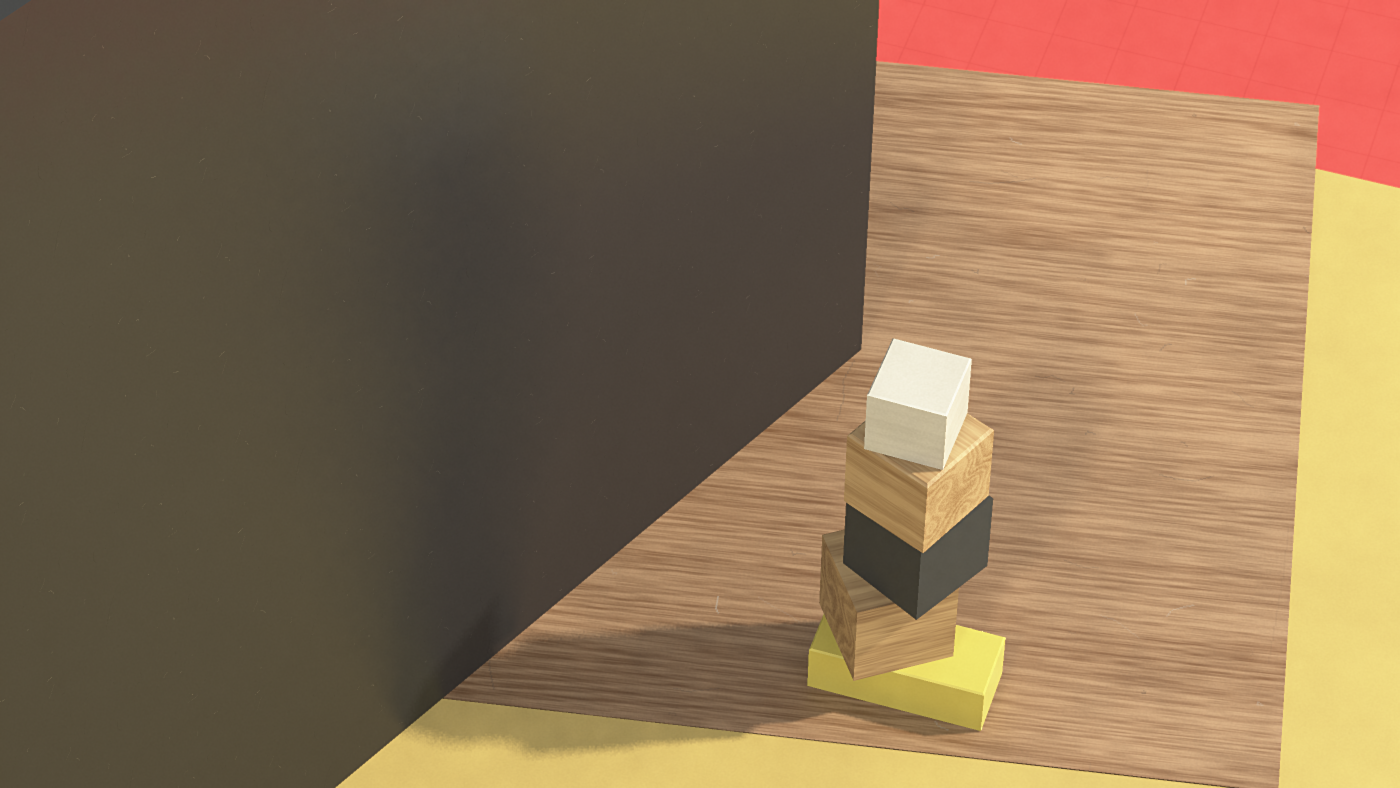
In camera coordinates, the point at 702,121 has a depth of 1.36 m.
In camera coordinates, the block at 919,488 has a depth of 1.34 m.
In camera coordinates, the cube at 917,403 has a depth of 1.32 m.
